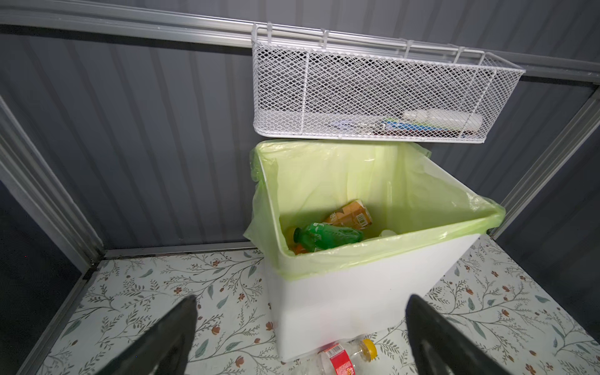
Is the green bottle near <327, 235> on the left or right of the gripper as seen in the photo? Answer: right
Distance from the jaw tips to the green bottle near <327, 235> along the approach axis, in m? Just the number. Answer: 0.268
